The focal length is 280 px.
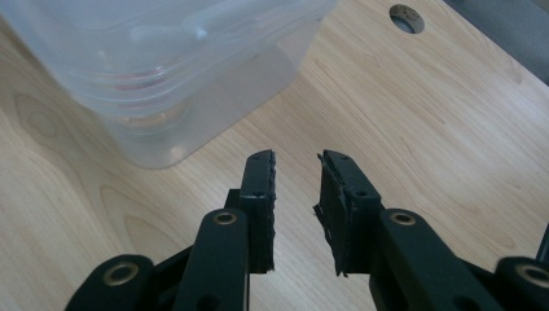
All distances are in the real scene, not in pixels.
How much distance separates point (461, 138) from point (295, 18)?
0.748ft

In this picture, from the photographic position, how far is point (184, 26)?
0.263 meters

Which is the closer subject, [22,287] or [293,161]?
[22,287]

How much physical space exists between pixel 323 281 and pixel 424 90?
9.15 inches

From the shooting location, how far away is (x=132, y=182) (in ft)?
0.665

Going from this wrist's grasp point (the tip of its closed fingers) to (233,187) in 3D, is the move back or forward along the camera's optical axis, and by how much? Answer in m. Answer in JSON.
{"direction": "forward", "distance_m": 0.105}

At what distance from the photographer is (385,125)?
0.276m

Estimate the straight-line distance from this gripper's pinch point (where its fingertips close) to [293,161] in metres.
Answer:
0.126

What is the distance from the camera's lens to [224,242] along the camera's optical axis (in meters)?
0.063

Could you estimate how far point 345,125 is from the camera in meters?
0.265

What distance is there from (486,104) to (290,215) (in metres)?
0.275

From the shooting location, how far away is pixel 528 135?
0.317 meters

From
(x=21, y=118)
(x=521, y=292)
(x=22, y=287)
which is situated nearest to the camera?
(x=521, y=292)

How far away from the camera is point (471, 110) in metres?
0.312

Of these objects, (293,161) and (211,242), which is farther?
(293,161)

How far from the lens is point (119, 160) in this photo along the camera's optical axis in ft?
0.679

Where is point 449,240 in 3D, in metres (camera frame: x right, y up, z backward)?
(0.153, -0.074, -0.243)

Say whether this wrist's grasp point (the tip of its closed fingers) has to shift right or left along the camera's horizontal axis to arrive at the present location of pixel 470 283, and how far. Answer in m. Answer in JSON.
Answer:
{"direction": "right", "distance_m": 0.028}

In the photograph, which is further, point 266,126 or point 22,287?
point 266,126

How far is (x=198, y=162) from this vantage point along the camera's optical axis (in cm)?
22.0

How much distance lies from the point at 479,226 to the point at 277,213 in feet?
0.624

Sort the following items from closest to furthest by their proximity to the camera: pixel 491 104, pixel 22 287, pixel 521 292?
pixel 521 292 < pixel 22 287 < pixel 491 104

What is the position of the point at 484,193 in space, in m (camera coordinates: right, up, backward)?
(0.205, -0.037, -0.271)

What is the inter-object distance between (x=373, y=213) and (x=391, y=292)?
0.020 m

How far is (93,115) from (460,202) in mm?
324

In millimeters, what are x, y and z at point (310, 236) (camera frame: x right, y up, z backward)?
(28, -63, -217)

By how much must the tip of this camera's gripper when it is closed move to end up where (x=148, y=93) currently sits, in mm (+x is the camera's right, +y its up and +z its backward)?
(-63, 33, -8)
